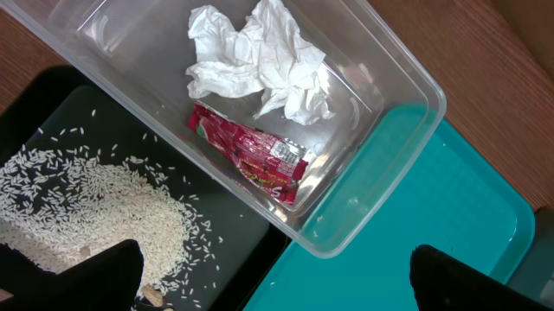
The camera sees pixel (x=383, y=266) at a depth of 365mm.
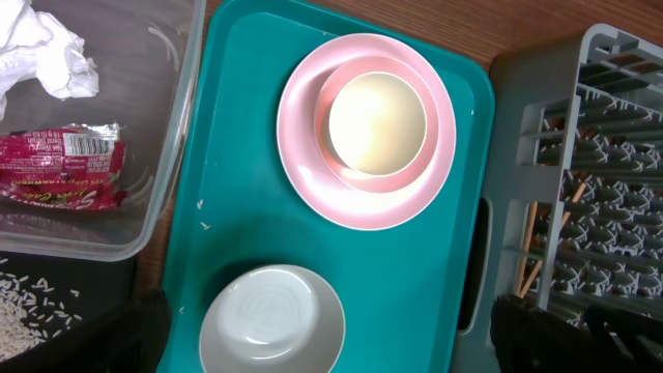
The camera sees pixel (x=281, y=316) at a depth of 321mm.
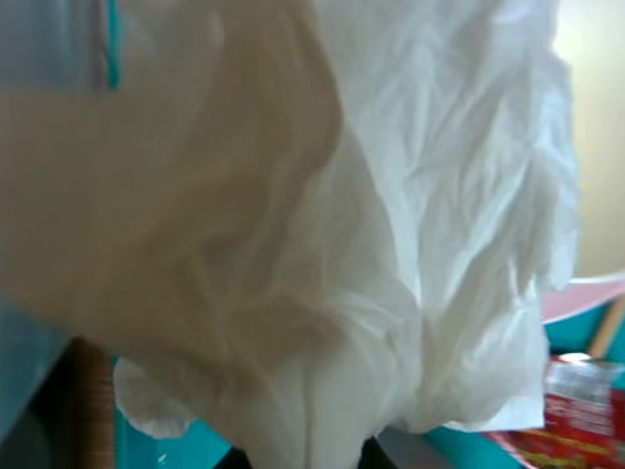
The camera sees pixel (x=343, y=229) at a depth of 74mm.
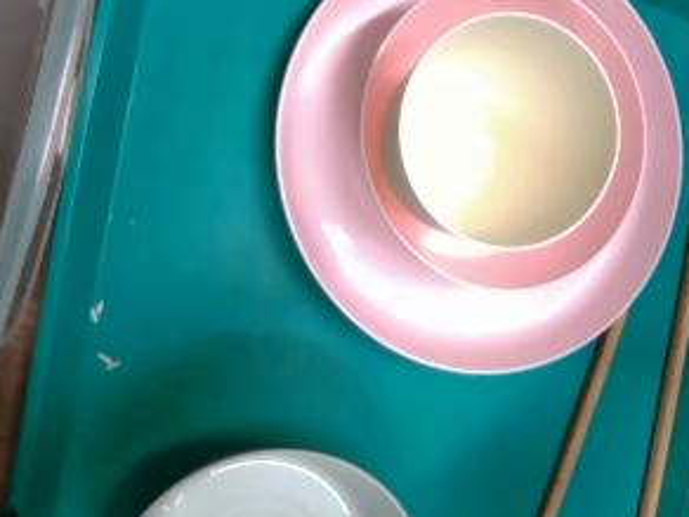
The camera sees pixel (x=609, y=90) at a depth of 248mm.
